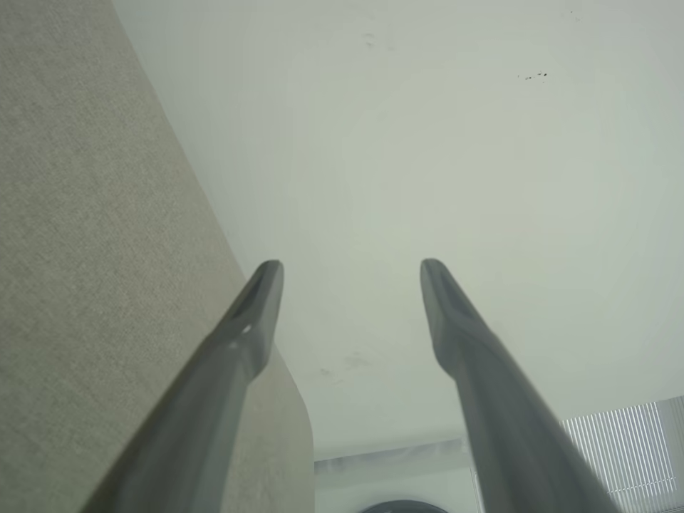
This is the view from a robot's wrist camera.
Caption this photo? Two grey gripper fingers point towards a plain pale surface beside a textured beige-grey one.
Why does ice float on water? Ice floats because water expands as it freezes, making ice less dense than liquid water.
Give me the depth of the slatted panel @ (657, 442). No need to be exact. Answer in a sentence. The camera depth at the slatted panel @ (657, 442) is 99 cm.
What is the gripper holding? The gripper isn't holding anything.
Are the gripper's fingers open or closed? The fingers are open, with a wide gap between them.
